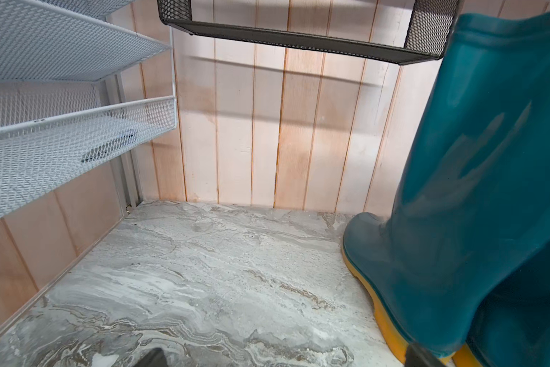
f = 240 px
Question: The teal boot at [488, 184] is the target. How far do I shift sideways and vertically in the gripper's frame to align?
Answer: 135 mm right, 34 mm up

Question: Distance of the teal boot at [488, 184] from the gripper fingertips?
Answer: around 165 mm

